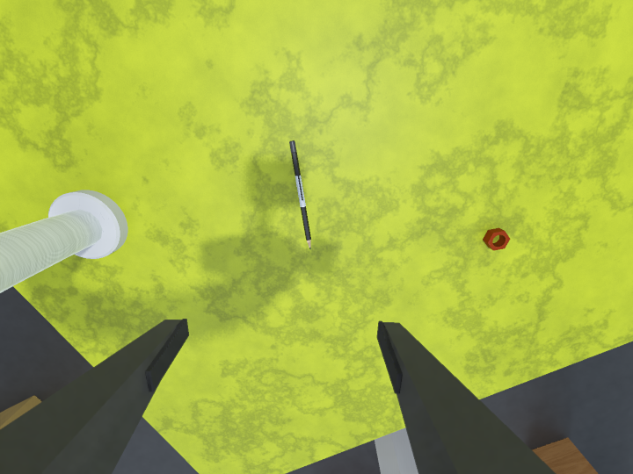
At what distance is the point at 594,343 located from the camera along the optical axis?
1.511 feet

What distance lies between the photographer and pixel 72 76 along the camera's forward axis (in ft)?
1.114

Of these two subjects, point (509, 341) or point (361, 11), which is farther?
point (509, 341)

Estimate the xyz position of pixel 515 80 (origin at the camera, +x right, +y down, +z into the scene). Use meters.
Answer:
(0.230, -0.181, 0.341)

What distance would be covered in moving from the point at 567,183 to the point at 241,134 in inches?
16.51

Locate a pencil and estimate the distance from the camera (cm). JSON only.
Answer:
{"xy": [300, 191], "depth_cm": 37.6}

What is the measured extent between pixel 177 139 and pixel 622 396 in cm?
242.8

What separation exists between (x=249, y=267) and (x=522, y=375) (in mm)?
473

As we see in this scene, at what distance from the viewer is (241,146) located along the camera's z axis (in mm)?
364

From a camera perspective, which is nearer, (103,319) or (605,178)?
(605,178)

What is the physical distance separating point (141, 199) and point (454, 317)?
1.556 feet

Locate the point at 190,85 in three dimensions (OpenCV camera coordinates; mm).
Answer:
(-147, -176, 342)

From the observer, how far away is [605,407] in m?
1.630

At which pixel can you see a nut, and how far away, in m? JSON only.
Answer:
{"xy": [499, 242], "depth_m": 0.400}

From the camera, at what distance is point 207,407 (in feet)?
1.652

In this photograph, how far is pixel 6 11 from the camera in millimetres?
319

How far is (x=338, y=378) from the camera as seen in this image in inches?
19.02

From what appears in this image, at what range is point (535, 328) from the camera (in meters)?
0.452

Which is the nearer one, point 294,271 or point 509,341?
point 294,271
